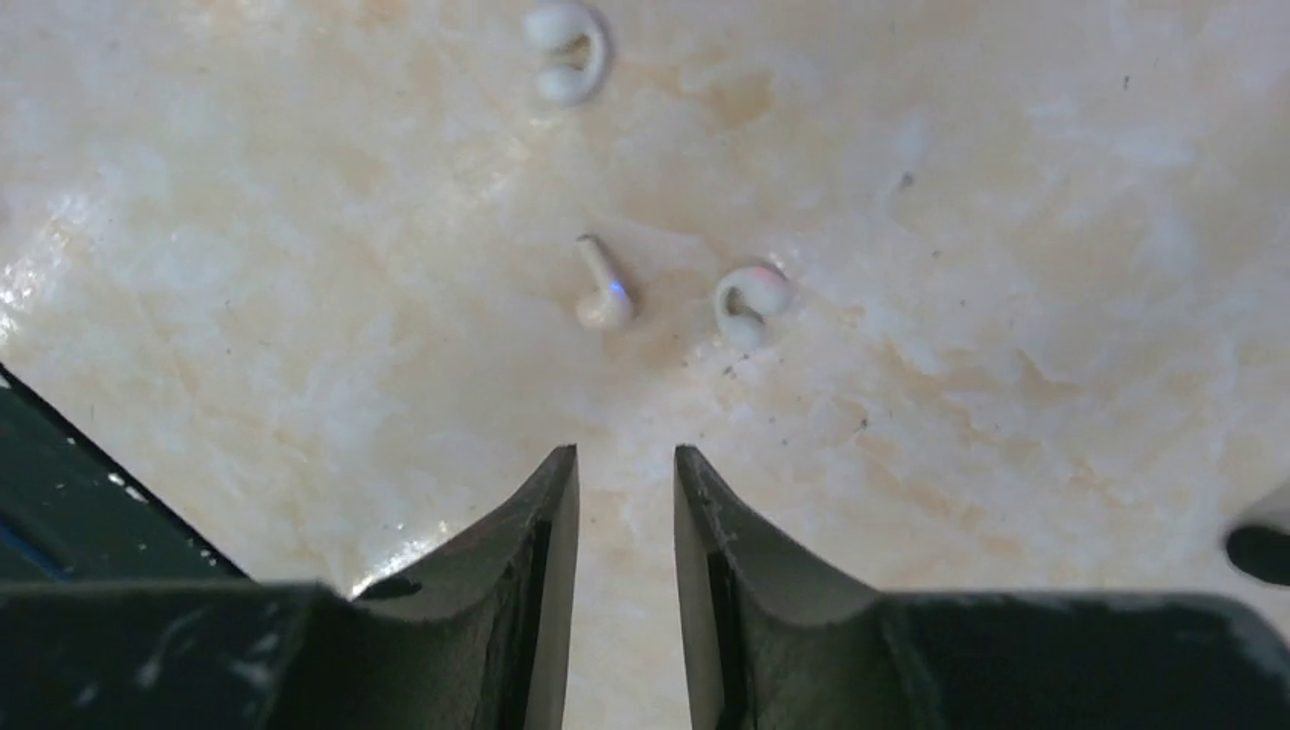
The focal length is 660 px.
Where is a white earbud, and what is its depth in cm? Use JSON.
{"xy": [755, 295], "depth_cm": 21.1}
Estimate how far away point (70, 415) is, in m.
0.260
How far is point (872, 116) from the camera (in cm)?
19.8
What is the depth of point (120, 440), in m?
0.262
